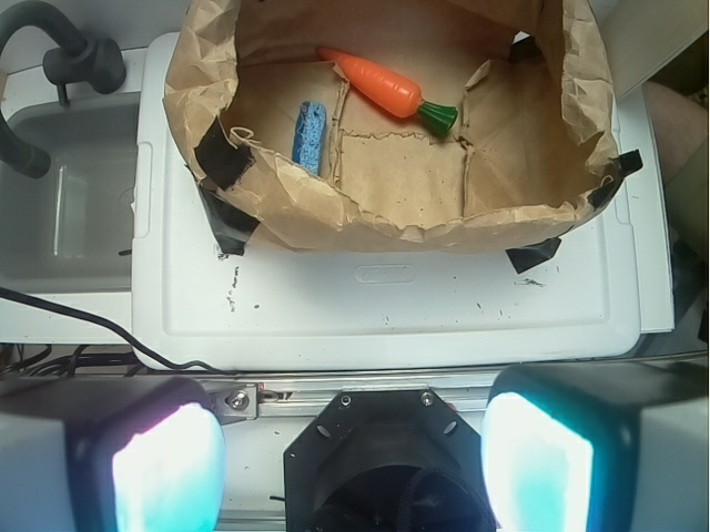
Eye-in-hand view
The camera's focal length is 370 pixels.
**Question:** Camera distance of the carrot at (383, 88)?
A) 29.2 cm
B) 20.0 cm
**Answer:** A

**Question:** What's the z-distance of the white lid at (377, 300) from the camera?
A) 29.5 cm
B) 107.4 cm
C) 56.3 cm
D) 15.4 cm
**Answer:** A

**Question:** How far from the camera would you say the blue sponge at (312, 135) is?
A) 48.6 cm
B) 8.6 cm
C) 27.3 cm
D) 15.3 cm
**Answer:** C

